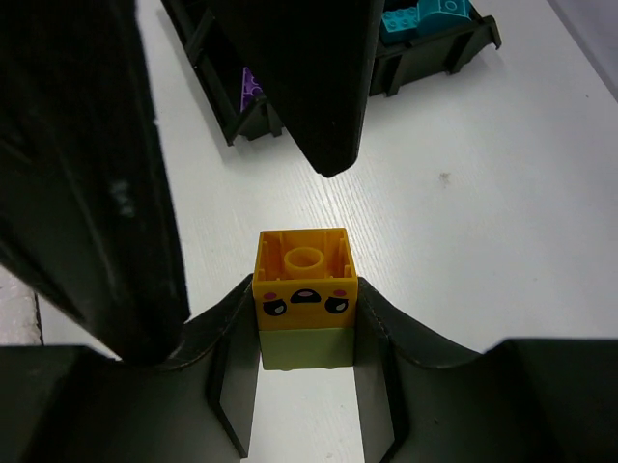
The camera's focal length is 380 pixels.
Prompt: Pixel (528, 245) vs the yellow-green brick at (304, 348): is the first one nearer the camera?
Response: No.

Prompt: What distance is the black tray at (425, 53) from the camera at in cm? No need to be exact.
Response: 41 centimetres.

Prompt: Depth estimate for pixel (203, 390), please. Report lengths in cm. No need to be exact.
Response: 7 centimetres.

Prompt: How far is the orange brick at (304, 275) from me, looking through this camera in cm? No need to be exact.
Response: 12 centimetres.

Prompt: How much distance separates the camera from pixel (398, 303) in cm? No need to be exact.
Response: 38 centimetres.

